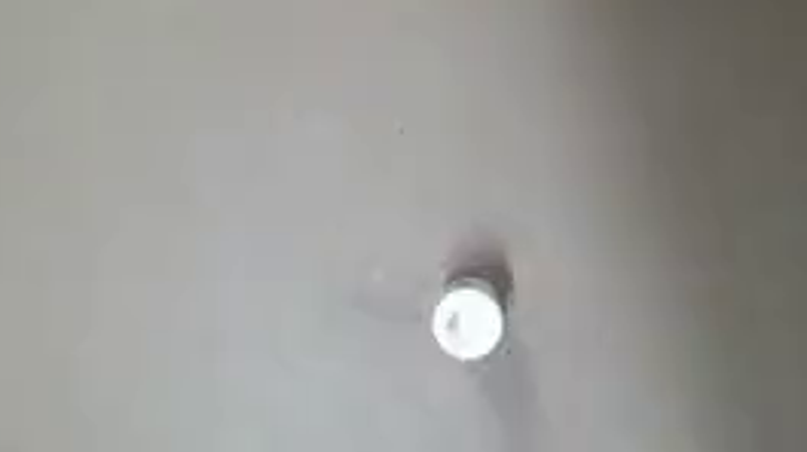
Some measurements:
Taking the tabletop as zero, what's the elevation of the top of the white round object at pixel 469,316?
Around 5.4 cm
